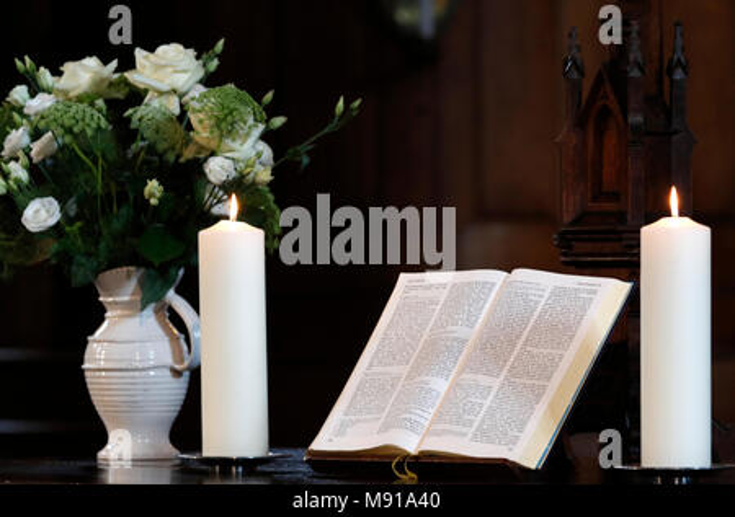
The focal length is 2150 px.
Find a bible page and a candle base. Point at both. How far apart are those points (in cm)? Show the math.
Bible page: pixel (526, 366), depth ≈ 230.7 cm
Candle base: pixel (229, 462), depth ≈ 232.1 cm
Offset in the image plane ≈ 33.6 cm
Depth offset = 232.1 − 230.7 = 1.4 cm
Distance = √(offset in the image plane² + depth offset²) = √(33.6² + 1.4²) = 33.6 cm
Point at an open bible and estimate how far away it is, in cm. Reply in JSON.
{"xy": [471, 367], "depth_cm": 233.4}
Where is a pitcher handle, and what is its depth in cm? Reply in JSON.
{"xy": [190, 328], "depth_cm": 269.1}
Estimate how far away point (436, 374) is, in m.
2.341
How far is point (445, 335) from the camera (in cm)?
239.1
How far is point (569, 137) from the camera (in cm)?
261.9
